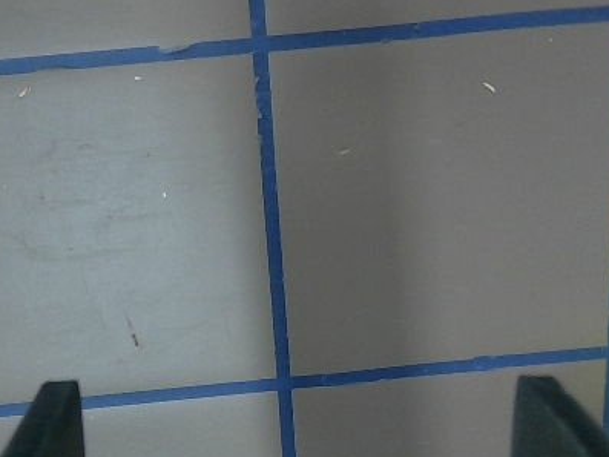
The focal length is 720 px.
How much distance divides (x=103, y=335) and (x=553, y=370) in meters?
0.323

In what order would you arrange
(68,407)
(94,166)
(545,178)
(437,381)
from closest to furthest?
(68,407) → (94,166) → (545,178) → (437,381)

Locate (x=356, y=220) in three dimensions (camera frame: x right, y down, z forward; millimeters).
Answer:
(35, -6, 488)

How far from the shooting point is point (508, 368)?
0.533 meters

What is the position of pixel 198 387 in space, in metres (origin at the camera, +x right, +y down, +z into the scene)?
(-0.076, 0.113, 0.509)

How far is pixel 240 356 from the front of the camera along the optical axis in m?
0.506

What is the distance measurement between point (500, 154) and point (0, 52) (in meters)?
0.328

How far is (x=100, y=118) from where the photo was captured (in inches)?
17.67

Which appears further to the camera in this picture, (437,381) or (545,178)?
(437,381)

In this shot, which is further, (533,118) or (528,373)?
(528,373)

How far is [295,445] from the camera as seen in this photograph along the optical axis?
0.531 metres

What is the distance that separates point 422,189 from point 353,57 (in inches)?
3.92

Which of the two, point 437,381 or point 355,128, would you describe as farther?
point 437,381

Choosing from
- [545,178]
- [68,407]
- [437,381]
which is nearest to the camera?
[68,407]

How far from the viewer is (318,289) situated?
0.499m

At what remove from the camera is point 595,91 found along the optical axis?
48.2 cm

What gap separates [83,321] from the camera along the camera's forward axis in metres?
0.485

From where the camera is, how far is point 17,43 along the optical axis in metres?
0.430

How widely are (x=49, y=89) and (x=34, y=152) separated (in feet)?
0.138

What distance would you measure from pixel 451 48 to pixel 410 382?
235 millimetres

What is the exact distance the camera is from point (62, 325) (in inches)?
19.08

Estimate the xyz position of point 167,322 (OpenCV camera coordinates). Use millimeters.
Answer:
(-95, 66, 493)

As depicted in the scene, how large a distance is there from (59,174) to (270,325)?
177 millimetres
